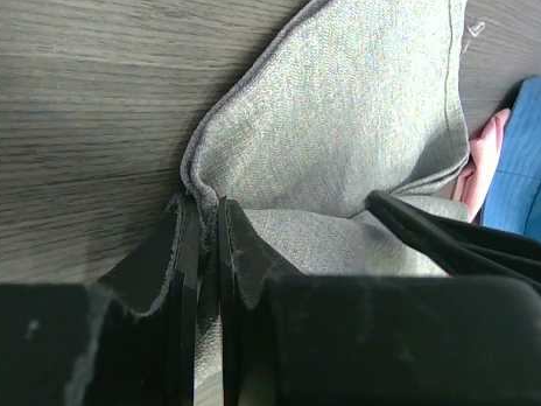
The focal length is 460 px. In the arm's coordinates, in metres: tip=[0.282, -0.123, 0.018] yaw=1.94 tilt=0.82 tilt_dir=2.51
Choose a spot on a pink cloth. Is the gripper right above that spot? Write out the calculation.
Pink cloth: at (473, 182)
Spot straight below the gripper: (191, 196)
Error right in the picture ≈ 0.286 m
Error up in the picture ≈ -0.105 m, ignoring height (the point only appears above the landing spot because of the viewpoint)
Picture right, in the arm's axes = (cos(yaw), sin(yaw)) = (cos(1.94), sin(1.94)) = (-0.361, 0.933)
Picture up, in the arm's axes = (-sin(yaw), cos(yaw)) = (-0.933, -0.361)
Move = error right × picture right + error up × picture up = 0.286 × (-0.361, 0.933) + (-0.105) × (-0.933, -0.361) = (-0.005, 0.305) m
New position = tip + move = (0.282, -0.123) + (-0.005, 0.305) = (0.277, 0.182) m
Distance to move = √((-0.005)² + 0.305²) = 0.305 m
Lined up (within 0.02 m)? 0.305 ≥ 0.02, so no
